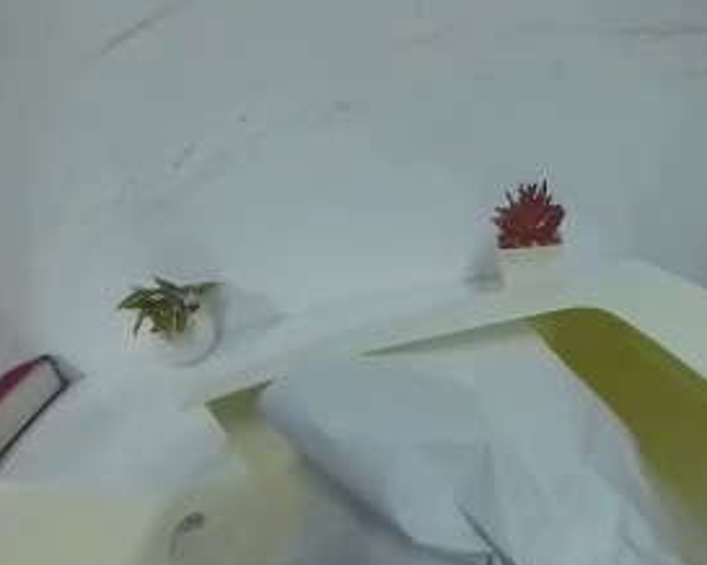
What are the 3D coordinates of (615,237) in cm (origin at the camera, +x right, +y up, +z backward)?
(23.2, 5.5, -31.3)

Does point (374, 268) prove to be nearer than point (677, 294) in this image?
No

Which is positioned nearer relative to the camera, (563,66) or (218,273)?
(563,66)

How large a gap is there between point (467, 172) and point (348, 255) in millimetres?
130

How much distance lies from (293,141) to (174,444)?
25.4 centimetres

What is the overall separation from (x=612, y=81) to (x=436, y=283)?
237 millimetres

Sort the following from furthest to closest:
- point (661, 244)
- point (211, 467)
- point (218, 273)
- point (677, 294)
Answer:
point (218, 273), point (661, 244), point (211, 467), point (677, 294)

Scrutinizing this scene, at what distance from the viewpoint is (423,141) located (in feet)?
1.097

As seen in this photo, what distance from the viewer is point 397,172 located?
348mm

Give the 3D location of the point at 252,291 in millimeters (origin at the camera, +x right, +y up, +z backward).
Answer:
(-101, -7, -420)

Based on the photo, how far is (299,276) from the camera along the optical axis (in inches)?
15.86

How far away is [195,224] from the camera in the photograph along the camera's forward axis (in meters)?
0.409

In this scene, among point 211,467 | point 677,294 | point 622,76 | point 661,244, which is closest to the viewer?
point 677,294

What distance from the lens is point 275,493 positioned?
18.6 centimetres

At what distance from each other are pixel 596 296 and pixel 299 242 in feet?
0.960

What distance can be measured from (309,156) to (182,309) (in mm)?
170

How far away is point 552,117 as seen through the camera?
0.299 m

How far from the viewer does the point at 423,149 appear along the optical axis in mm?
336

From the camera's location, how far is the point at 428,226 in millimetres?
357

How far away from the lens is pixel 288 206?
0.381 m

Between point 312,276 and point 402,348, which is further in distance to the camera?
point 312,276

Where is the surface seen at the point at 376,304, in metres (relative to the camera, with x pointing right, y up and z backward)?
(0.021, -0.020, -0.375)

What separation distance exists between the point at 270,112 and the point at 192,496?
29.5 cm
